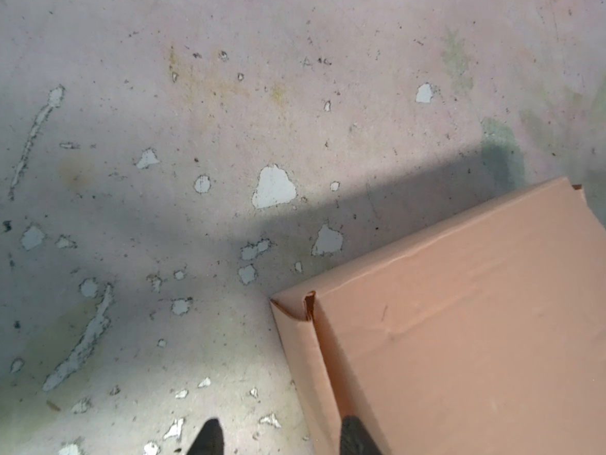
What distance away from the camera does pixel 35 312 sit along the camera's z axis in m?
0.12

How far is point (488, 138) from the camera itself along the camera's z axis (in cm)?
21.5

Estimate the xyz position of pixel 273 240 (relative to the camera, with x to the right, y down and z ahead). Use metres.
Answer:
(-0.014, 0.006, 0.158)

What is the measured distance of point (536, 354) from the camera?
0.13m

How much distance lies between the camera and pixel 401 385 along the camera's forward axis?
11.5 cm

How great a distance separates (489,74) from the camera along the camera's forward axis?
21.7cm

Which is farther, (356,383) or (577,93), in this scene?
(577,93)

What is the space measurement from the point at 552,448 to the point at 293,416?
97 mm

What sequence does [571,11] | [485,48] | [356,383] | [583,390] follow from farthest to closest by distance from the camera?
[571,11] > [485,48] > [583,390] > [356,383]

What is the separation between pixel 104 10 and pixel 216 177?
74 millimetres

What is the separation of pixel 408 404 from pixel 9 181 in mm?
156

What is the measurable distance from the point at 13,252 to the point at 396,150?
0.17 m

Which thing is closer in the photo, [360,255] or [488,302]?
[488,302]

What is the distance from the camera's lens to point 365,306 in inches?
4.83

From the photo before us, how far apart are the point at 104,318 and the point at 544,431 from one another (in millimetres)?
162

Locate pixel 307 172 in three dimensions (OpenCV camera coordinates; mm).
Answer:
(1, -24, 166)

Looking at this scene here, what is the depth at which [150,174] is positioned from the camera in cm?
13.8

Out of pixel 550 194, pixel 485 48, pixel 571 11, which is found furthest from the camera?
pixel 571 11

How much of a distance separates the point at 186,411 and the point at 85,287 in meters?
0.06

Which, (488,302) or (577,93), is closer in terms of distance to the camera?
(488,302)

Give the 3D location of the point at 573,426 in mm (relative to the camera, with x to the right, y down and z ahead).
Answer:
(93, 64, 125)

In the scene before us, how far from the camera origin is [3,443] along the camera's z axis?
11.5cm

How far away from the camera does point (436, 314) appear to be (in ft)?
0.42
